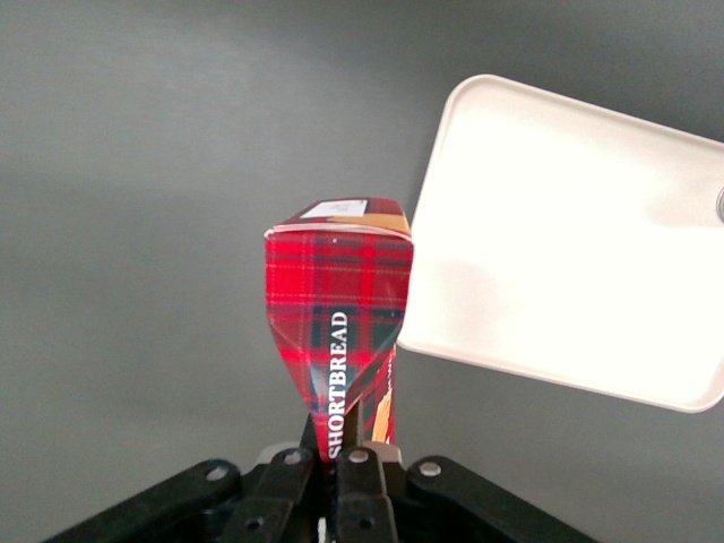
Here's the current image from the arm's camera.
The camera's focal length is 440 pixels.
Find the distance between the box at (337, 328) and the camera. Around 0.125 metres
So is the point at (472, 412) further from the camera than 0.31 metres, would you say? Yep
Depth reading at the point at (507, 269)? Around 0.435 metres
So how far away from us is the point at (649, 308) in this picture? Around 0.451 metres
